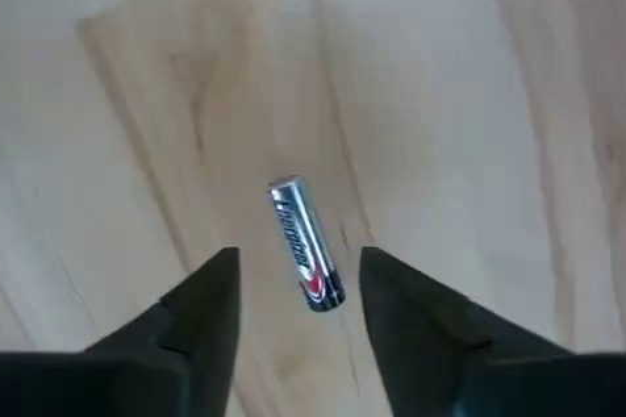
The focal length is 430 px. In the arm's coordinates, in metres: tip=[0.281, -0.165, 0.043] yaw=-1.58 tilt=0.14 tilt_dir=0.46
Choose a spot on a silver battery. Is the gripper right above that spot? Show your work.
Silver battery: at (303, 245)
Where the gripper would land: (295, 219)
Gap right in the image ≈ 0.002 m
Gap up in the image ≈ -0.009 m
Image right, in the arm's axes = (cos(yaw), sin(yaw)) = (cos(-1.58), sin(-1.58)) = (-0.009, -1.000)
Image up, in the arm's axes = (-sin(yaw), cos(yaw)) = (1.000, -0.009)
Move = gap right · image right + gap up · image up = 0.002 · (-0.009, -1.000) + (-0.009) · (1.000, -0.009) = (-0.009, -0.002) m
Target = tip + move = (0.281, -0.165) + (-0.009, -0.002) = (0.272, -0.167) m
Distance to move = √((-0.009)² + (-0.002)²) = 0.009 m
Lined up (within 0.02 m)? 0.009 < 0.02, so yes
